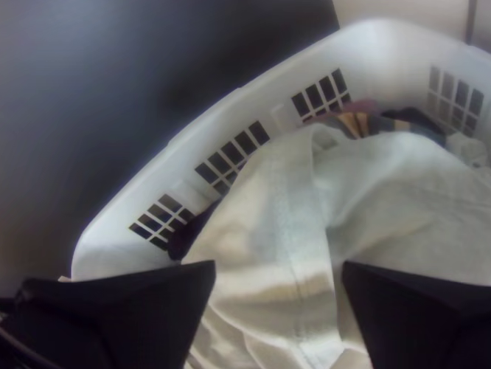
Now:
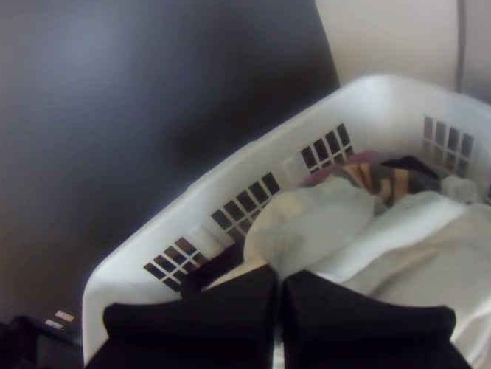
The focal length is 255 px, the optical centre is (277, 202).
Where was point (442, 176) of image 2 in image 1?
[448, 132]
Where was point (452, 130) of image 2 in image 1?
[460, 84]
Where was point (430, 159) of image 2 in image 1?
[435, 112]
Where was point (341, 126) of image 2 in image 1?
[337, 72]
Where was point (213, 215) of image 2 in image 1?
[197, 169]
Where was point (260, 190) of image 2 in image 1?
[247, 140]
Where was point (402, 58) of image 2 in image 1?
[408, 9]
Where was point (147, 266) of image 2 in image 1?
[132, 227]
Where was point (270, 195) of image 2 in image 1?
[259, 145]
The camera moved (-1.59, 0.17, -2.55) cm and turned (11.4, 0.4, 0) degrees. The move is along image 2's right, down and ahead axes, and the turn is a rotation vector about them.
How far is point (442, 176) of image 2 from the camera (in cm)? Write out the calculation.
Match in image 1: (448, 132)
Lens distortion: too large to triangulate
Estimated depth ≈ 31.5 cm
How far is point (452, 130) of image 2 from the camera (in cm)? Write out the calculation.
Match in image 1: (460, 84)
Lens distortion: too large to triangulate
Estimated depth ≈ 26.0 cm
